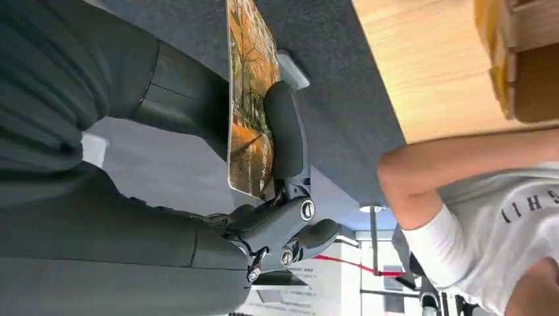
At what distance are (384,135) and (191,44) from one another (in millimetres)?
1382

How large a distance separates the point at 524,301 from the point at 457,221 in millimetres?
202

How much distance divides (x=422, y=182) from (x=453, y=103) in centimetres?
16.9

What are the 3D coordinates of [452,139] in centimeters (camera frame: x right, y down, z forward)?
(30.4, -3.7, 50.0)

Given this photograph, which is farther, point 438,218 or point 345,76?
point 345,76

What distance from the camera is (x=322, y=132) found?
2.05 metres

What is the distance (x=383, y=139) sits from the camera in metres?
2.06

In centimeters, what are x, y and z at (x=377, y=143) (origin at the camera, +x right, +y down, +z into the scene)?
(72.8, -12.7, 213.5)

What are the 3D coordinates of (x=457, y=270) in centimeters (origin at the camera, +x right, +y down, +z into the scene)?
(38.3, 23.8, 61.0)

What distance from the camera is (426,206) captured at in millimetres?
576

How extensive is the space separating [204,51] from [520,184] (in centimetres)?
132.8

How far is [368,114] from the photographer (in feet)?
5.81

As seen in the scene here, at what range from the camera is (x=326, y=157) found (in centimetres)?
247.7

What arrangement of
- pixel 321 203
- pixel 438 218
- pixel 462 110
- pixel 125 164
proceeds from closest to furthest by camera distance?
pixel 462 110 → pixel 438 218 → pixel 125 164 → pixel 321 203

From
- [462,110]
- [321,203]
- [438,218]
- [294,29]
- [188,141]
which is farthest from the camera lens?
[321,203]

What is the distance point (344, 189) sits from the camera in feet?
10.86

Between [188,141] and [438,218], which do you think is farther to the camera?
[188,141]

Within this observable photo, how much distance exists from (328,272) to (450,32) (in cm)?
470.0

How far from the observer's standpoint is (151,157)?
2766mm

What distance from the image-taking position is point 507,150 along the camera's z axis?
0.46 metres

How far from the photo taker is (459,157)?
49.2cm

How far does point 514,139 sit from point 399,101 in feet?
0.71

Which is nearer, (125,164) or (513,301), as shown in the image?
(513,301)
